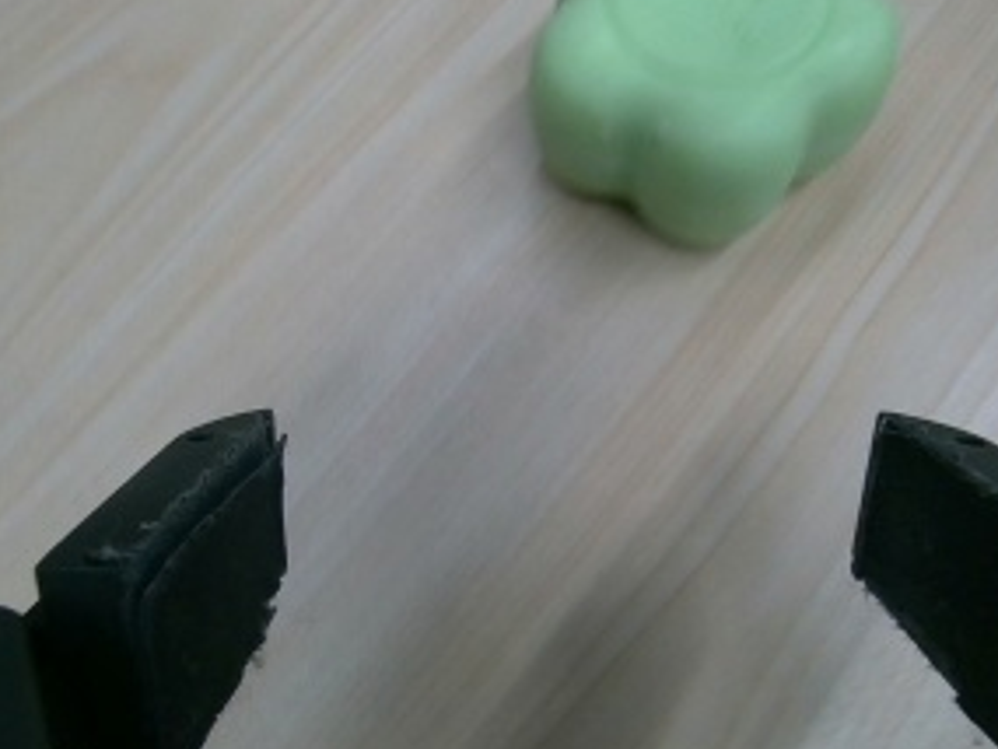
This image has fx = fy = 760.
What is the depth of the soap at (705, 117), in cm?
13.5
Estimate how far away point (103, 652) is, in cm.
6.4
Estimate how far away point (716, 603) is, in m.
0.135
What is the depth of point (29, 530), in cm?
14.9
